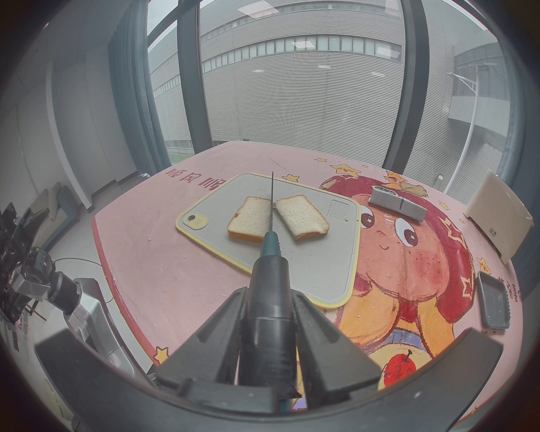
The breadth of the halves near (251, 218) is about 1.9 inches.
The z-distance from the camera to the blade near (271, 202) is 8.3 inches.
